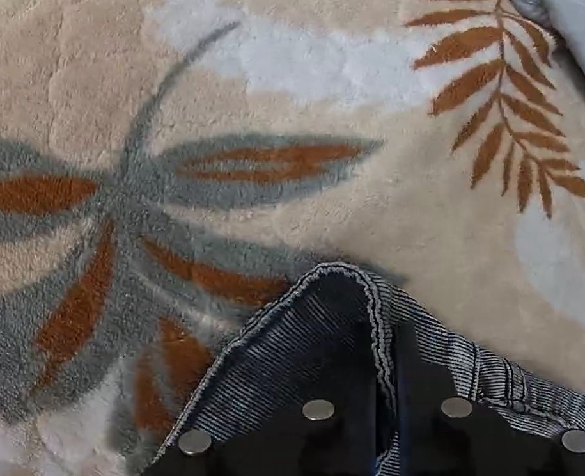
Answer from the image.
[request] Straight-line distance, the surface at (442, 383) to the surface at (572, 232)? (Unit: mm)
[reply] 143
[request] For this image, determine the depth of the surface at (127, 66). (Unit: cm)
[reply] 10.8
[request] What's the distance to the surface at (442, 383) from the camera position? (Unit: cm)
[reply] 8.6
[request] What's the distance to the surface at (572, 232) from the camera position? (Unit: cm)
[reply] 16.8
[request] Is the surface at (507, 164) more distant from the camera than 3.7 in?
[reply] yep
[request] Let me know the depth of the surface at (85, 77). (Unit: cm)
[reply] 10.4
